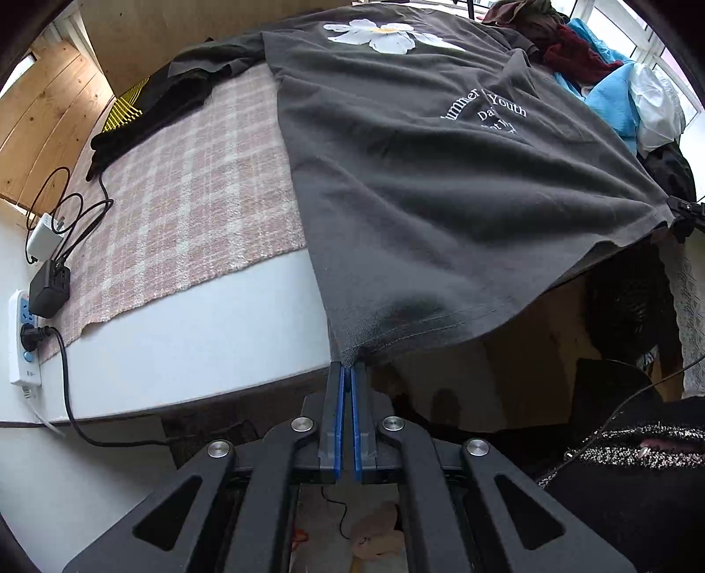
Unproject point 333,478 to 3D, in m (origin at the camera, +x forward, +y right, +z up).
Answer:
(0.065, -0.004, -0.051)

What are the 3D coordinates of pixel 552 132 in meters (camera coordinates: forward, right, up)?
(0.187, 0.219, 0.177)

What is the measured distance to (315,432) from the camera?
0.075 m

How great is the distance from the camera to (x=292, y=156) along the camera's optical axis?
195 millimetres

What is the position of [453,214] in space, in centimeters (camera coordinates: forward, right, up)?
(16.9, 7.1, 5.7)

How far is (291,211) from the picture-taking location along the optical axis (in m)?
0.189

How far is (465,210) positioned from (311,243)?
107 millimetres

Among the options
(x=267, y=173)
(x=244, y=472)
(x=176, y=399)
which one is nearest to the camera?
(x=244, y=472)

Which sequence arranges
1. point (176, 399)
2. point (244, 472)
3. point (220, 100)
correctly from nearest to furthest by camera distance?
point (244, 472), point (176, 399), point (220, 100)

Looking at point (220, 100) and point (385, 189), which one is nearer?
point (385, 189)

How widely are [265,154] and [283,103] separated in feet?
0.234

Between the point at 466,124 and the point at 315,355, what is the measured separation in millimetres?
221

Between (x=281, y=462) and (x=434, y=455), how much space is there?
41 millimetres

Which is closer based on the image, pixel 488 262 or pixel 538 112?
pixel 488 262

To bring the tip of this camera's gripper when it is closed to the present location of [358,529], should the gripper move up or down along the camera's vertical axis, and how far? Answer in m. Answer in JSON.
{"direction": "down", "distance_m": 0.929}

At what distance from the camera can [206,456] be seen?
6.0 centimetres

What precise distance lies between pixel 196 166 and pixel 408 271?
220 millimetres

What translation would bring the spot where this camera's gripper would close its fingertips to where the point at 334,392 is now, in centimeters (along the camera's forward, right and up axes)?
(-3.5, -0.5, 0.0)

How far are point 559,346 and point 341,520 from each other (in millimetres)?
1051

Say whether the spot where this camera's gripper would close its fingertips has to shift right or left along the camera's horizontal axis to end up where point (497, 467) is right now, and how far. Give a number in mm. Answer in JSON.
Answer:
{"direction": "right", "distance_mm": 40}

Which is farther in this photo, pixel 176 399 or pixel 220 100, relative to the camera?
pixel 220 100

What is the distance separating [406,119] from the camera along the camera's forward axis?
0.607 feet

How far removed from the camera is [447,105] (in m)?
0.194

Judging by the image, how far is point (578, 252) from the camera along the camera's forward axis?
15.6cm

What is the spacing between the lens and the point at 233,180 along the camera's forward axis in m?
0.201

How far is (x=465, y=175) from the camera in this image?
0.175 metres

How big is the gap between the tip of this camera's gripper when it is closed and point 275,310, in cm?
6.8
